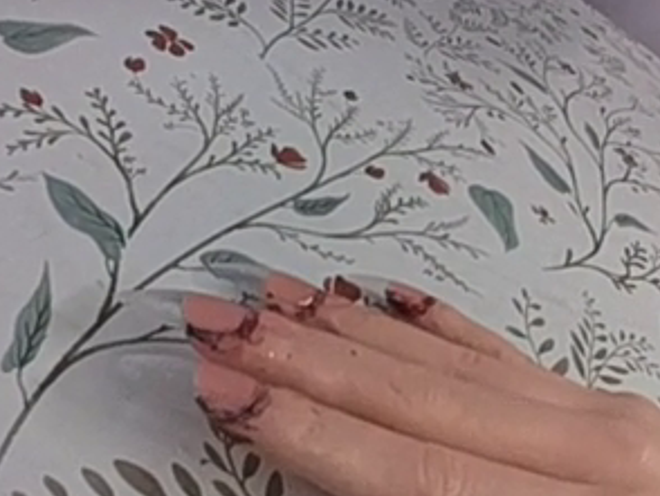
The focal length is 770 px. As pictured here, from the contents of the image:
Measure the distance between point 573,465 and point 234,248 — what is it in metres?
0.094

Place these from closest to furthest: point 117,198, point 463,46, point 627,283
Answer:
point 117,198 → point 627,283 → point 463,46

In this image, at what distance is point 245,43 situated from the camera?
0.872ft

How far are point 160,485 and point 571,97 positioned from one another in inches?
13.25

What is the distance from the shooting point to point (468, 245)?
0.774ft

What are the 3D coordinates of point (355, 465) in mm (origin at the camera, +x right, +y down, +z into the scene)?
(4, 37, 126)

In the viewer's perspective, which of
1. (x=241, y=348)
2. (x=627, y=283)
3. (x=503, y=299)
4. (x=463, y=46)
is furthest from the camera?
(x=463, y=46)

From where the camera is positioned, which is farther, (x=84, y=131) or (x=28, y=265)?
(x=84, y=131)

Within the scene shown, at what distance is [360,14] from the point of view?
337 mm

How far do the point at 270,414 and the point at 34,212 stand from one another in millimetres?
77

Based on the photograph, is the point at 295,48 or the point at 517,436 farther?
the point at 295,48

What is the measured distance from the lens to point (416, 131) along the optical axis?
276 mm

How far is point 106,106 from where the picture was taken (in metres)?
0.202

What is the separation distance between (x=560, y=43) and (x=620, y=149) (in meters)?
0.125

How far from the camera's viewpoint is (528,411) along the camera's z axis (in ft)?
0.485

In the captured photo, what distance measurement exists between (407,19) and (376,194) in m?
0.164

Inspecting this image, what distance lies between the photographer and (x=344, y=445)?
12.6 centimetres

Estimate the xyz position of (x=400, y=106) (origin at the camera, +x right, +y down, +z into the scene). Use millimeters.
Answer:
(26, -54, 286)

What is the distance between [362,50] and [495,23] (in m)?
0.153

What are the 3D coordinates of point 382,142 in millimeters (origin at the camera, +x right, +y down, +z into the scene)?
(18, -36, 258)

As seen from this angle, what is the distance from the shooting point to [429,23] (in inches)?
14.69

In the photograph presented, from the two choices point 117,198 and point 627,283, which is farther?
point 627,283

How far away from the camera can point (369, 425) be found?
0.132 meters
